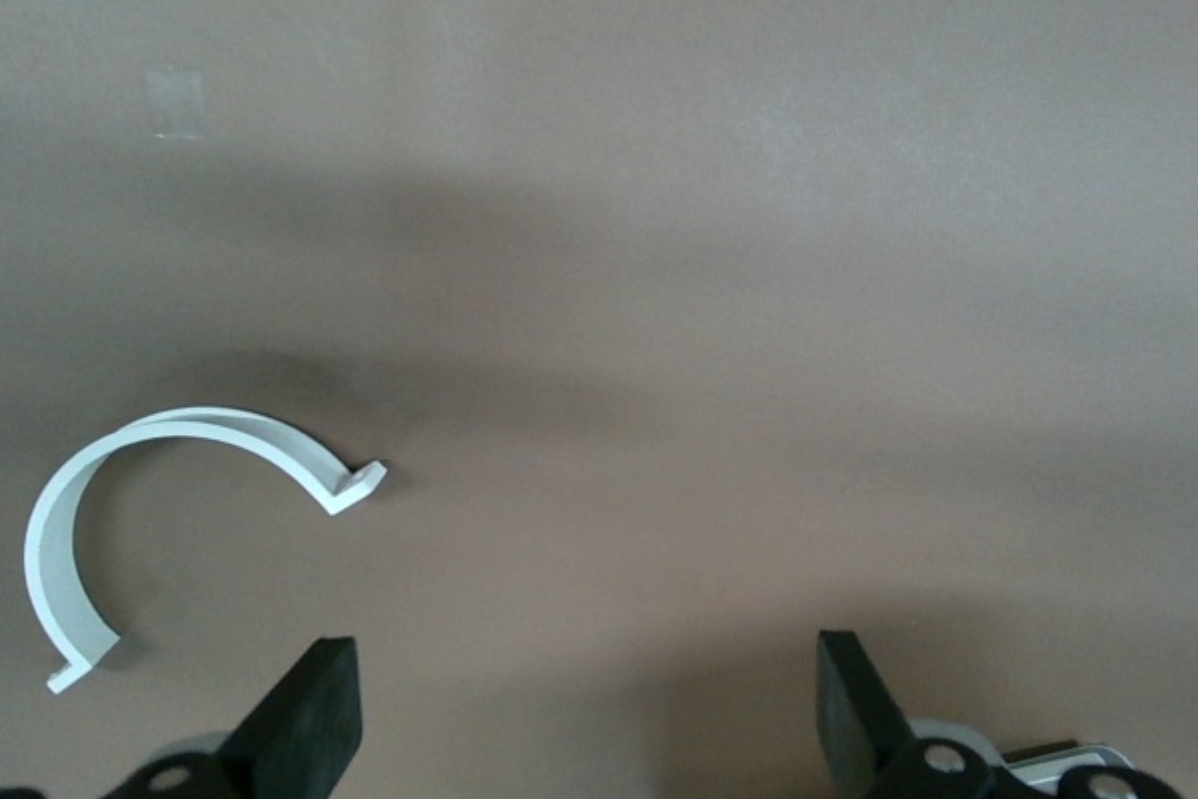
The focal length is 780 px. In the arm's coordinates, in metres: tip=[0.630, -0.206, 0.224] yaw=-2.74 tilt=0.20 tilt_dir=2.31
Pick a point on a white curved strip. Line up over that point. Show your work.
White curved strip: at (72, 626)
Going straight down, the gripper lands at: (588, 356)
Gap right in the picture ≈ -0.261 m
Gap up in the picture ≈ -0.123 m
Picture right, in the arm's axes = (cos(yaw), sin(yaw)) = (cos(-2.74), sin(-2.74)) = (-0.920, -0.391)
Picture up, in the arm's axes = (-sin(yaw), cos(yaw)) = (0.391, -0.920)
Move = gap right × picture right + gap up × picture up = -0.261 × (-0.920, -0.391) + (-0.123) × (0.391, -0.920) = (0.192, 0.215) m
Goal = tip + move = (0.630, -0.206) + (0.192, 0.215) = (0.822, 0.009) m
Length of the move = √(0.192² + 0.215²) = 0.288 m
Lined up before the move (within 0.02 m)? 0.288 ≥ 0.02, so no
